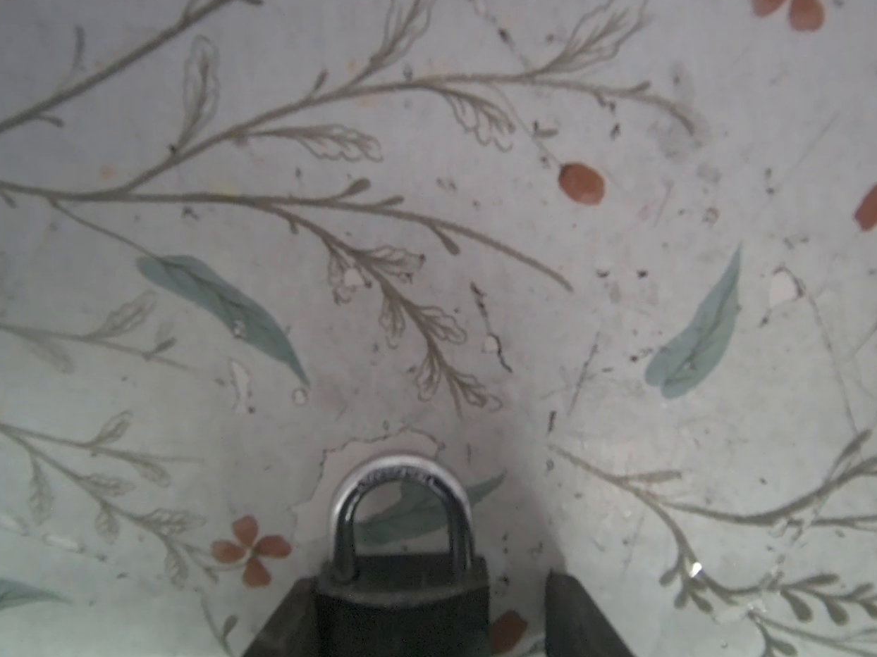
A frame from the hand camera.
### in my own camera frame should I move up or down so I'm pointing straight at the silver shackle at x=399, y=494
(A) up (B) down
A

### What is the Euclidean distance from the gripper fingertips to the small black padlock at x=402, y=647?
1.2 centimeters.

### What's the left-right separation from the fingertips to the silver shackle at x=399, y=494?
Left 0.7 centimeters.

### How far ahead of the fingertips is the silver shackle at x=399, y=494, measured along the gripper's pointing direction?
0.8 centimeters.

